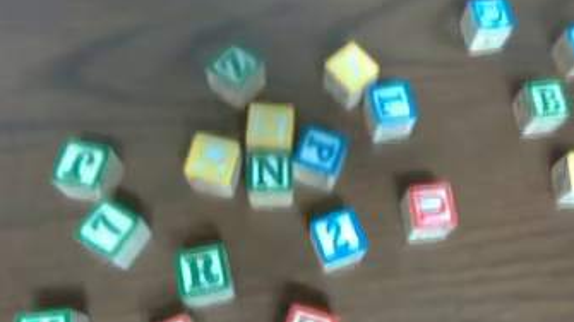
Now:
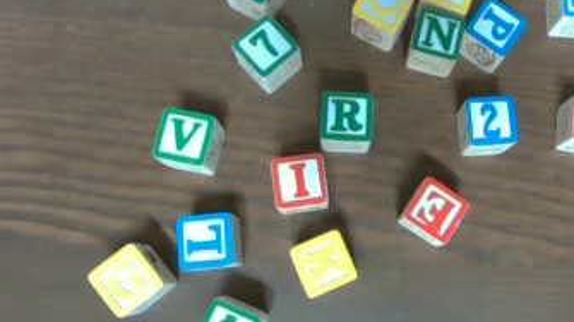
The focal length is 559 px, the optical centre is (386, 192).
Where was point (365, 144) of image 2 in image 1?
[228, 291]
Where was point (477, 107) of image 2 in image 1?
[322, 227]
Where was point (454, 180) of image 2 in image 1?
[323, 298]
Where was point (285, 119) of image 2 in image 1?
[146, 287]
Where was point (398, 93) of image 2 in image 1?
[249, 233]
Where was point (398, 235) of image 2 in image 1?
out of view
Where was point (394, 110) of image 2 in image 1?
[249, 250]
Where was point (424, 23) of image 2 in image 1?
[254, 165]
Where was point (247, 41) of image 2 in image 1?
[88, 228]
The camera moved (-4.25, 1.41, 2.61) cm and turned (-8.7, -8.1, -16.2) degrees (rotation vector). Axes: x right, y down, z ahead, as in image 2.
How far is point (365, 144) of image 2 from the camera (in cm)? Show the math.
Same point in image 1: (228, 291)
Lens distortion: small
With the camera's turn undone = (228, 291) rotated by (8.7, 8.1, 16.2) degrees = (302, 169)
Disparity in x = 302 - 365 = -63 px
Pixels from centre = 302 - 386 = -84 px
Depth = (focal length * move right - pixels from centre * move ahead) / disparity = (559 * (-4.25) - (-84) * 2.61) / (-63) = (-2375.75 - (-219.24)) / (-63) = -2156.51 / (-63) = 34.2 cm
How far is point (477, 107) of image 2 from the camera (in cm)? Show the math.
Same point in image 1: (322, 227)
Lens distortion: small
With the camera's turn undone = (322, 227) rotated by (8.7, 8.1, 16.2) degrees = (405, 135)
Disparity in x = 405 - 477 = -72 px
Pixels from centre = 405 - 386 = 19 px
Depth = (focal length * move right - pixels from centre * move ahead) / disparity = (559 * (-4.25) - 19 * 2.61) / (-72) = (-2375.75 - 49.59) / (-72) = -2425.34 / (-72) = 33.7 cm
